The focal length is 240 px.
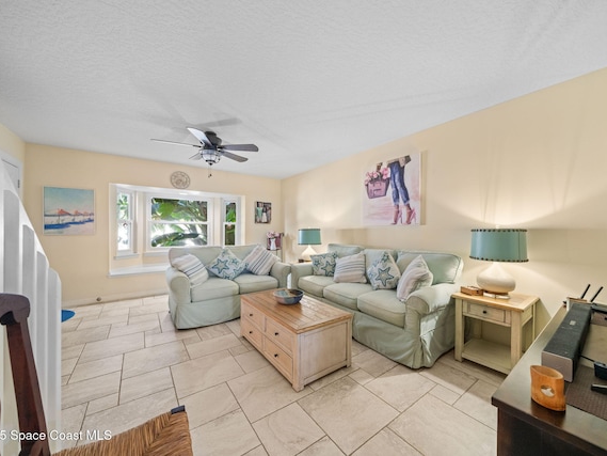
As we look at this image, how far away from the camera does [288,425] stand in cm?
147

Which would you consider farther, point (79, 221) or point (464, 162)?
point (79, 221)

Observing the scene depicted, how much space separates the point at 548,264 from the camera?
1975 mm

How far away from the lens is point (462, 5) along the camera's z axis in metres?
1.27

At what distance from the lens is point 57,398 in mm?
1278

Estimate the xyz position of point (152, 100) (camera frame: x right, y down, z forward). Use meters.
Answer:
(-1.41, -1.18, 2.25)

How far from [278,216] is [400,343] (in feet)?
13.5

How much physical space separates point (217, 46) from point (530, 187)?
2756 millimetres

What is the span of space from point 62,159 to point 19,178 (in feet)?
1.78

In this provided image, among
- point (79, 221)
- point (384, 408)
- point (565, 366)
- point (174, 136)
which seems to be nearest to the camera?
point (565, 366)

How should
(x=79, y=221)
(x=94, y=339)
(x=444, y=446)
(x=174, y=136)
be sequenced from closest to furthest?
(x=444, y=446), (x=94, y=339), (x=174, y=136), (x=79, y=221)

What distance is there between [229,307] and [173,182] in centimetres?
267

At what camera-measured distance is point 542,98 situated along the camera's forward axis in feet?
6.57

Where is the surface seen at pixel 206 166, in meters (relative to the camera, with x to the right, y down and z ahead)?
(-1.82, -1.17, 4.54)

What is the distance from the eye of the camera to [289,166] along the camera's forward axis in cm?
448

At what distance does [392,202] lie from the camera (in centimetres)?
321

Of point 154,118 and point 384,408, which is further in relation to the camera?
point 154,118

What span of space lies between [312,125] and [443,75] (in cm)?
137

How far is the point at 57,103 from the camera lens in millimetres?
2326

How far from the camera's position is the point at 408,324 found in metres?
1.99

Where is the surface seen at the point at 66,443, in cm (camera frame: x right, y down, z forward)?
(-133, 121, 138)

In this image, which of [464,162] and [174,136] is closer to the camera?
[464,162]

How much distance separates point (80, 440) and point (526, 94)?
4.10 meters
